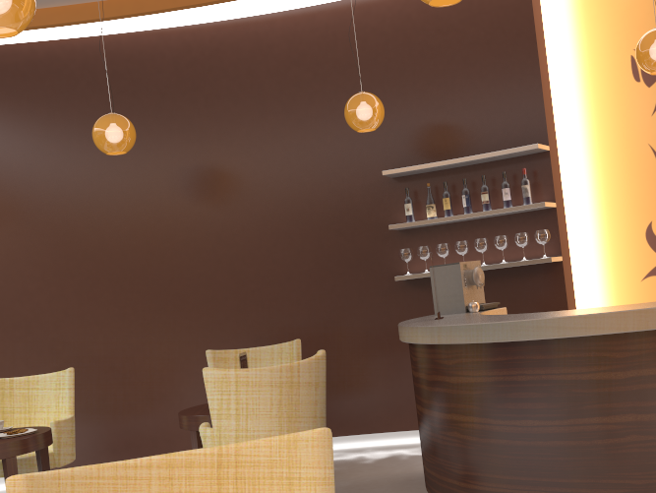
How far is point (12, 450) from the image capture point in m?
5.32

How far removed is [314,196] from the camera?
7.57 metres

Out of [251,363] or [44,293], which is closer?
[251,363]

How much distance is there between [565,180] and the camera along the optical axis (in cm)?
753

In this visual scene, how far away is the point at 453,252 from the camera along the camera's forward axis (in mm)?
7163

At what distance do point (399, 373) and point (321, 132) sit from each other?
2170mm

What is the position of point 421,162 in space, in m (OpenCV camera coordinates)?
(0.78, -0.70, 7.28)

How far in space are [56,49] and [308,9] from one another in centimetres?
222

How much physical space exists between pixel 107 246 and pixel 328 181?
2013 mm

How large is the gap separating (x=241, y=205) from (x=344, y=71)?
145cm

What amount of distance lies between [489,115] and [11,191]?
4.13 metres

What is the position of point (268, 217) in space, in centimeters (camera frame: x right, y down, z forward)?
(-51, -24, 765)

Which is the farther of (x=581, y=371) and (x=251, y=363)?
(x=251, y=363)

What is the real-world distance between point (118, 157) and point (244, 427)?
3830 millimetres

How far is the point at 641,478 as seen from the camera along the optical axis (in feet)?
12.7

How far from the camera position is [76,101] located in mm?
7827

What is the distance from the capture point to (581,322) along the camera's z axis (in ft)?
12.9

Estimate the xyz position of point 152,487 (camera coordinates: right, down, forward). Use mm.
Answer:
(-426, 588, 2136)

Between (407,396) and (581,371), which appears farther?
(407,396)

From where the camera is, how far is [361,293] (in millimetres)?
7444

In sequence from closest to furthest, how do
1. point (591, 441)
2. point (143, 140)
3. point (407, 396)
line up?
point (591, 441) < point (407, 396) < point (143, 140)

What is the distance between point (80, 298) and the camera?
25.4ft

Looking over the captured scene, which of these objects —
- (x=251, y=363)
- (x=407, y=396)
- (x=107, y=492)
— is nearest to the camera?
(x=107, y=492)
